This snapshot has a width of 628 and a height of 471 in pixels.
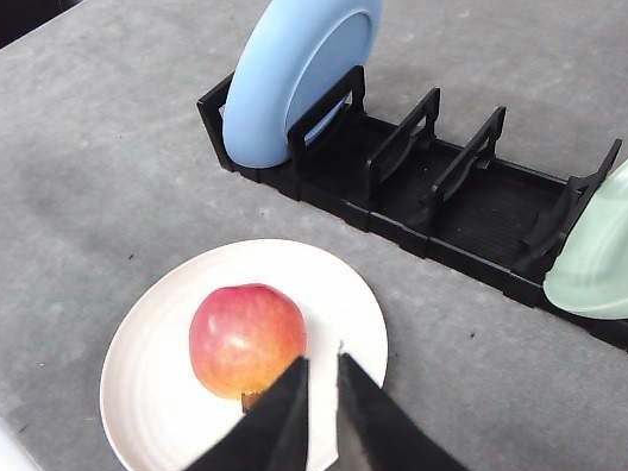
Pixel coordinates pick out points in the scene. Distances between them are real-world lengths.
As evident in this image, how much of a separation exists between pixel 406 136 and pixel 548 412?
233 millimetres

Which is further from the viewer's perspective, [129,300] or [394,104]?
[394,104]

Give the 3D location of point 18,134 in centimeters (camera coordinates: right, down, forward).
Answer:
(-34.4, -11.7, 63.6)

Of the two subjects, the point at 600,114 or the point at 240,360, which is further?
the point at 600,114

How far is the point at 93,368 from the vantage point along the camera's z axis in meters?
0.419

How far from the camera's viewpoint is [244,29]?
713 mm

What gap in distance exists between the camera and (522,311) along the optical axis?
39.2 cm

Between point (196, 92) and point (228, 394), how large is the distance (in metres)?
0.406

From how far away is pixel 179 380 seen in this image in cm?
39.3

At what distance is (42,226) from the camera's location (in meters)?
0.531

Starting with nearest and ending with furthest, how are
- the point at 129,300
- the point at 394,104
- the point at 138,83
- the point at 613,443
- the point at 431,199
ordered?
the point at 613,443, the point at 431,199, the point at 129,300, the point at 394,104, the point at 138,83

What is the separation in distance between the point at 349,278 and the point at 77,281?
9.64 inches

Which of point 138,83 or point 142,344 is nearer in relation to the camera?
point 142,344

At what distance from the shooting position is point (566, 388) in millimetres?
351

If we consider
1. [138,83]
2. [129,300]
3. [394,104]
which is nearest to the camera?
[129,300]

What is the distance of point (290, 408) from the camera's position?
97 millimetres

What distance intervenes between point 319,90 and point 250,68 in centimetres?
9.1

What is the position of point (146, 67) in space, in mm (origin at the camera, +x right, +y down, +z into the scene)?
(-211, -213, 690)

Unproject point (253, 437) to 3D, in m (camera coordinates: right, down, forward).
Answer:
(-0.010, 0.032, 0.086)

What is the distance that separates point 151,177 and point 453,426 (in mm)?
376

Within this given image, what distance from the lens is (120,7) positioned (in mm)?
808

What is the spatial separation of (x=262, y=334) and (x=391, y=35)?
0.456 meters

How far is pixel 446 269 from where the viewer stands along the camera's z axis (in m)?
0.426
